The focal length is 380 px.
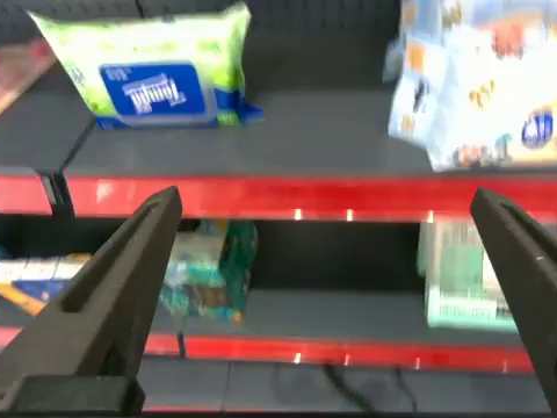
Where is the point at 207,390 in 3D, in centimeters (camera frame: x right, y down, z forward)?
(-17.0, 43.5, 90.9)

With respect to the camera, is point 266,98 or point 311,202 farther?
point 266,98

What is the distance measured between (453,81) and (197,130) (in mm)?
250

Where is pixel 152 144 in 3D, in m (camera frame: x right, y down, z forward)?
(-0.128, -0.065, 0.395)

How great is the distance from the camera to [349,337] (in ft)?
2.105

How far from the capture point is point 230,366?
0.945 meters

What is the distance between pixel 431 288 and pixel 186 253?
0.406 m

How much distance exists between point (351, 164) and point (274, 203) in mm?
81

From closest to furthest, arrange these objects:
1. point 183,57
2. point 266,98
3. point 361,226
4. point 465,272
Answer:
1. point 183,57
2. point 266,98
3. point 465,272
4. point 361,226

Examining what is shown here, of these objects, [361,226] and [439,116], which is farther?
[361,226]

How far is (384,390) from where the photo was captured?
2.940 feet

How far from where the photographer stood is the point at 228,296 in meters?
0.604

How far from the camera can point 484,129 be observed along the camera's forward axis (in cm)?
29.8

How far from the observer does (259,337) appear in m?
0.651

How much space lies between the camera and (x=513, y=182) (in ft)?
1.063

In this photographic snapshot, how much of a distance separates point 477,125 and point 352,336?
448 mm

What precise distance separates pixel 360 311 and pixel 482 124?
45.3 centimetres

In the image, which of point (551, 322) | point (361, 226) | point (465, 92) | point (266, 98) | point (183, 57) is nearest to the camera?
point (551, 322)

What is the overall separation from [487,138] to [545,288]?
0.257 m

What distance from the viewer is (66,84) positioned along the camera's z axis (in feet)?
1.586

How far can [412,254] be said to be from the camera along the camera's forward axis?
0.734 meters

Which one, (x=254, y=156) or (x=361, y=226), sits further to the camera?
(x=361, y=226)

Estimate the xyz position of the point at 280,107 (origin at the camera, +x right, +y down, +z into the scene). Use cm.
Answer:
(0.2, -11.2, 42.1)
